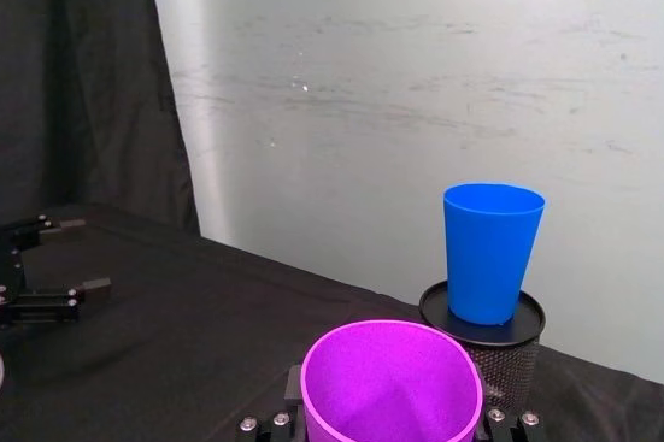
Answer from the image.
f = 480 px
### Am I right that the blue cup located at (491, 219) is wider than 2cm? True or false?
true

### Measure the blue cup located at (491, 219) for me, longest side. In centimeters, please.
9.5cm

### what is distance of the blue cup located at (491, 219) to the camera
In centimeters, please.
27.6cm

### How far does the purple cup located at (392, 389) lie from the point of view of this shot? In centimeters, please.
16.3cm

